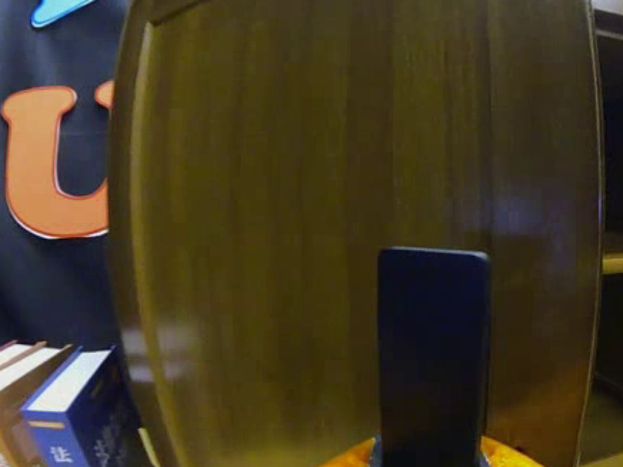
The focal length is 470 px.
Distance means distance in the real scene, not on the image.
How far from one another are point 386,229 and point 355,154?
0.04 m

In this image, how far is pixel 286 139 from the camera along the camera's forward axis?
0.19 metres

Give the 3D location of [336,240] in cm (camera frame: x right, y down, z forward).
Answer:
(1.0, 0.3, 17.7)

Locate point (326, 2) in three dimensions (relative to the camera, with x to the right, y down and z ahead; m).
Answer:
(0.000, -0.111, 0.172)

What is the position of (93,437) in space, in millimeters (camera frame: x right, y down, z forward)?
(-189, 179, 307)

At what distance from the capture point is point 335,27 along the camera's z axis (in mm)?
171

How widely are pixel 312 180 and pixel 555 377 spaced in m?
0.12

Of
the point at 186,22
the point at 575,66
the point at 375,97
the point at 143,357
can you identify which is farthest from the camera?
the point at 143,357

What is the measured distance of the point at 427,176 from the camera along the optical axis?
15.0cm

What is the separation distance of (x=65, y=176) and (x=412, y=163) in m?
0.72

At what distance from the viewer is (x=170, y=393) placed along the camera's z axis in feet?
0.91

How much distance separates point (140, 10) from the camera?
25.8 cm

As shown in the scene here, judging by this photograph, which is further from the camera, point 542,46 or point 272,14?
point 272,14

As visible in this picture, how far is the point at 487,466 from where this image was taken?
0.10 meters

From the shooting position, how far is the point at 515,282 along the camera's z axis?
13.0 cm

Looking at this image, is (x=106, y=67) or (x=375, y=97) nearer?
(x=375, y=97)

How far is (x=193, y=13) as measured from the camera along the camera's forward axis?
226 millimetres

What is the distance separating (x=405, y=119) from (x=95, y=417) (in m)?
0.35

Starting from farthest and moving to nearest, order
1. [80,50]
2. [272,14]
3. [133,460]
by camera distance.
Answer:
[80,50] → [133,460] → [272,14]

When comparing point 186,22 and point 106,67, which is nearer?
point 186,22

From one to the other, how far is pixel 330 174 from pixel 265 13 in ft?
0.32

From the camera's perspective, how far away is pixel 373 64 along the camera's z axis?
0.530 feet

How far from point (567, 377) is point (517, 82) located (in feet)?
0.35
